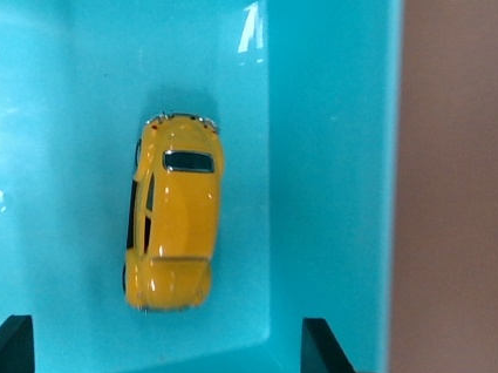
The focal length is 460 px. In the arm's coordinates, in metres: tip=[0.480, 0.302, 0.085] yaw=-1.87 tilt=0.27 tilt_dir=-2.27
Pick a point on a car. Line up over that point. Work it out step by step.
Car: at (171, 226)
Where the gripper would land: (144, 255)
Offset right in the picture ≈ 0.013 m
Offset up in the picture ≈ 0.016 m
Picture right, in the arm's axes = (cos(yaw), sin(yaw)) = (cos(-1.87), sin(-1.87)) = (-0.295, -0.956)
Picture up, in the arm's axes = (-sin(yaw), cos(yaw)) = (0.956, -0.295)
Move = offset right × picture right + offset up × picture up = 0.013 × (-0.295, -0.956) + 0.016 × (0.956, -0.295) = (0.011, -0.017) m
Goal = tip + move = (0.480, 0.302) + (0.011, -0.017) = (0.491, 0.285) m
Length of the move = √(0.011² + (-0.017)²) = 0.02025 m
Lined up to begin with (within 0.02 m)? 0.02025 ≥ 0.02, so no
